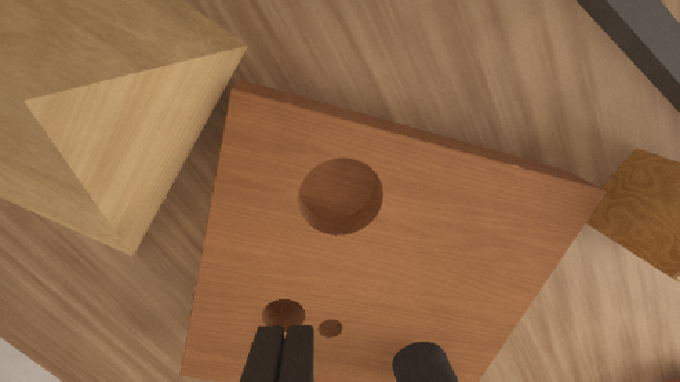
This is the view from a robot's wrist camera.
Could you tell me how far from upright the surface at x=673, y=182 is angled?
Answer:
0°
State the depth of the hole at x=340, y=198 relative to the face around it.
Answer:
0.7 inches
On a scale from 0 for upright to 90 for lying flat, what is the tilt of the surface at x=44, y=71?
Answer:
0°
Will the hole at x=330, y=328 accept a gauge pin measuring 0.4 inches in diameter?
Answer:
yes
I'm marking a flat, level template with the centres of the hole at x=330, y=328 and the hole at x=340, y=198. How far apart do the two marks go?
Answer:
3.3 inches
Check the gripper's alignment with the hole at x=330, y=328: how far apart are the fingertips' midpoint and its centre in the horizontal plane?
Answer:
2.9 inches
